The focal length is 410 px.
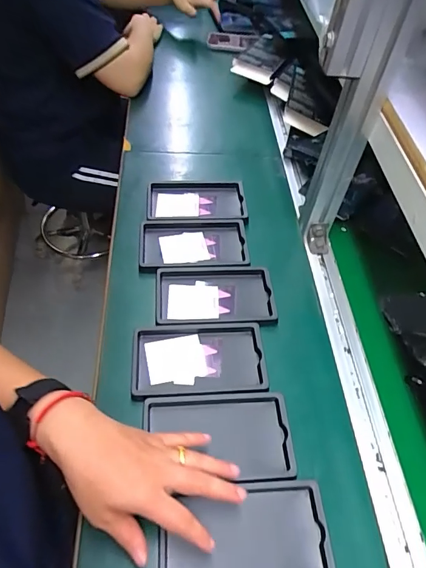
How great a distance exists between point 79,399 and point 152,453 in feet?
0.270

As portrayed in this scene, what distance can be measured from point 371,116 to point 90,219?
1.168 m

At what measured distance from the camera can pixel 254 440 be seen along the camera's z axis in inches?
18.47

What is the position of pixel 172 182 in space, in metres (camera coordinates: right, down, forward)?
(-0.068, -0.169, 0.689)

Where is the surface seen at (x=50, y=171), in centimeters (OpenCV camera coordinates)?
(-40.3, -28.0, 102.4)

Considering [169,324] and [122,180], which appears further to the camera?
[122,180]

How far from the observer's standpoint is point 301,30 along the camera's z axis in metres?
0.879

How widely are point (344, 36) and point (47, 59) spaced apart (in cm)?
66.4

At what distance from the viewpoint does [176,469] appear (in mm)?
361

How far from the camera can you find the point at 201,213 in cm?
66.2

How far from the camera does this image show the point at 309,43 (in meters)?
0.869

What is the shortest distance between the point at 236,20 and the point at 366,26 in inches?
30.06

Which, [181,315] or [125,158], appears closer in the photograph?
[181,315]

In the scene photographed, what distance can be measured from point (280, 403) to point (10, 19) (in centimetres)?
89.9

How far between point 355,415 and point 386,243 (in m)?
0.282

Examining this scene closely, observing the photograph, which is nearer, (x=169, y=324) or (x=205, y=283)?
(x=169, y=324)

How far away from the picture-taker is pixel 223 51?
101.5 centimetres

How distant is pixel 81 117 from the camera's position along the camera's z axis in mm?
922

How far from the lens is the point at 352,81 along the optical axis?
0.461m

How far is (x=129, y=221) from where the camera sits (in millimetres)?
637

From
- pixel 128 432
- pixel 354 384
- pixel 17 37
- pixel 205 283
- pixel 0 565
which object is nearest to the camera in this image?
pixel 0 565

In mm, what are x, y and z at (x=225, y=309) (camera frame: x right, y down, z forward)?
(17, 35, 554)

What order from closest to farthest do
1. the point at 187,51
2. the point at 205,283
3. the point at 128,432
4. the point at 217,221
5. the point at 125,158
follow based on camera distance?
the point at 128,432 → the point at 205,283 → the point at 217,221 → the point at 125,158 → the point at 187,51
